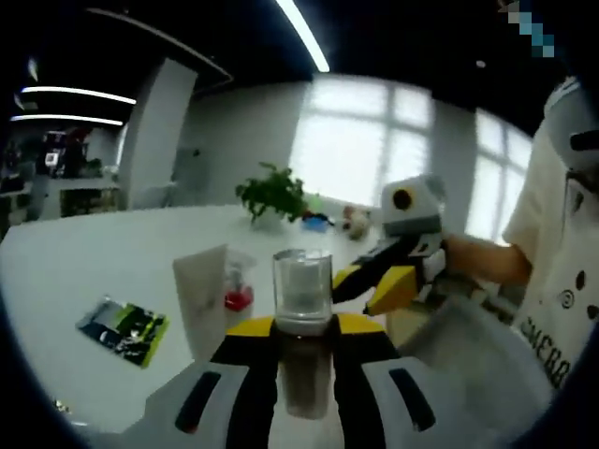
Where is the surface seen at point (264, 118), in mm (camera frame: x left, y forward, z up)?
(569, 2540, 1518)

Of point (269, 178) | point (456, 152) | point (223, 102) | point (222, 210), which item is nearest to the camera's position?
point (269, 178)

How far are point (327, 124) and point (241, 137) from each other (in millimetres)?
1266

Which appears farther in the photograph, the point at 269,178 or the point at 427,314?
the point at 427,314

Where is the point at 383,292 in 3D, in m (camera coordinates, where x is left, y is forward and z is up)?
(-0.052, 0.118, -0.045)

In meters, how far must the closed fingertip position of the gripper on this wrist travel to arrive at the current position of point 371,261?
0.088

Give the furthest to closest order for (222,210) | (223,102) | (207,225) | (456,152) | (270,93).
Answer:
1. (223,102)
2. (270,93)
3. (456,152)
4. (222,210)
5. (207,225)

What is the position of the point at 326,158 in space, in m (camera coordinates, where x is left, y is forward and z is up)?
(-0.274, 2.369, 0.811)

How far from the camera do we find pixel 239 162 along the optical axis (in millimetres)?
2712

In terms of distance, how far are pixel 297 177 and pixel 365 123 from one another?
1125mm

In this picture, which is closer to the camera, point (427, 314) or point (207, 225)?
point (207, 225)

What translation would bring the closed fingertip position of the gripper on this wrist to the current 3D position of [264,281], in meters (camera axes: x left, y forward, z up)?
(0.098, 0.362, -0.095)

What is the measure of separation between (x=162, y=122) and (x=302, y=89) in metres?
2.037

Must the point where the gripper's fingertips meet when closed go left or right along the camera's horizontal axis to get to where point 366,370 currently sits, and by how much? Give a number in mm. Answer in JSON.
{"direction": "right", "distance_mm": 24}

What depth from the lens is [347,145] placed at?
227.0 cm

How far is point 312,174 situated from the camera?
8.019ft

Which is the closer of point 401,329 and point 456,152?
point 401,329

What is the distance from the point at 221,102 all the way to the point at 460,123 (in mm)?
3659

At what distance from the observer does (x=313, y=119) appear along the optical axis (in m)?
2.356

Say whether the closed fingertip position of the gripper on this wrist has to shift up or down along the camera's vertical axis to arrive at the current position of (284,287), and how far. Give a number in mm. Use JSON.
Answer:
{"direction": "up", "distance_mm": 21}

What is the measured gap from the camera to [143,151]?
1.868 m

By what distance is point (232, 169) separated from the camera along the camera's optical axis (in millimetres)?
2754

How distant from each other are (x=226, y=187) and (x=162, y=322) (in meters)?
2.827

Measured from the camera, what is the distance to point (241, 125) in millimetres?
2652

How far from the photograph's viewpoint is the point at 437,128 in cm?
185.8

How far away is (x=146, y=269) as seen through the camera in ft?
1.184

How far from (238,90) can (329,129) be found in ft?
5.793
